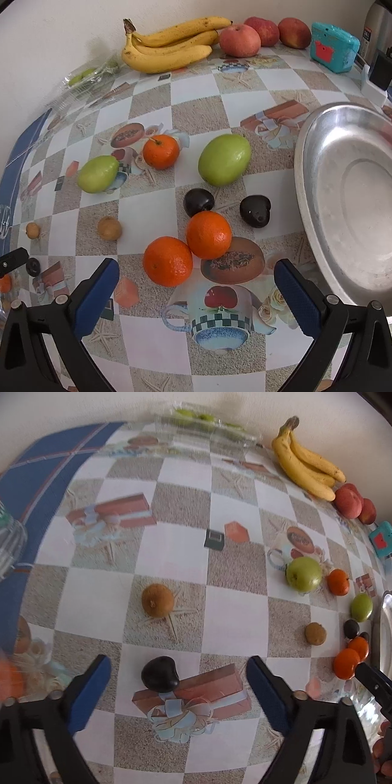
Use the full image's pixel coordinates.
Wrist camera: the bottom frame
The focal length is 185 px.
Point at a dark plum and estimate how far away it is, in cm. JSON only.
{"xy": [159, 674], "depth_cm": 12.4}
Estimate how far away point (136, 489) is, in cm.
18.4
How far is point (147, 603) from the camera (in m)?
0.137
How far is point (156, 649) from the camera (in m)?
0.149
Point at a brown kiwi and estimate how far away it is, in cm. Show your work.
Pixel: (157, 600)
Endpoints: (158, 583), (158, 618)
Size in pixels = 618 - 583 = 35 px
True size ≈ 2.7 cm
Depth = focal length · true size / size in pixels = 185 · 2.7 / 35 = 14.3 cm
